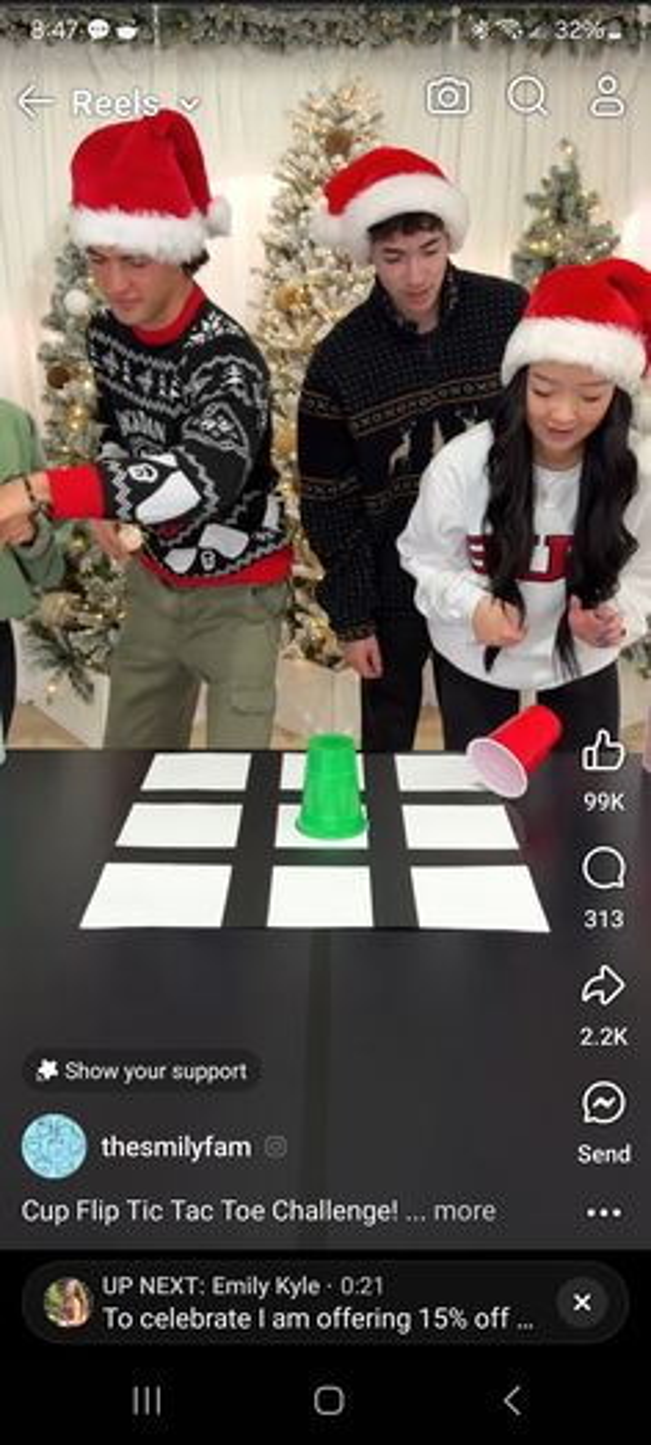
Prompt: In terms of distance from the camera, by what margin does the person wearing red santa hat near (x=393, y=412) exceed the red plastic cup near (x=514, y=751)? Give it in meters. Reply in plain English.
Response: It's 0.71 m deeper.

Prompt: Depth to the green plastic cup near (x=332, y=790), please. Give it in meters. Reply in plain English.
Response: It's 2.35 m away.

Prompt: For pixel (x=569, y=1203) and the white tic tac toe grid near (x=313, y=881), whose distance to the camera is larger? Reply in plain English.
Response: The white tic tac toe grid near (x=313, y=881) sits farther back.

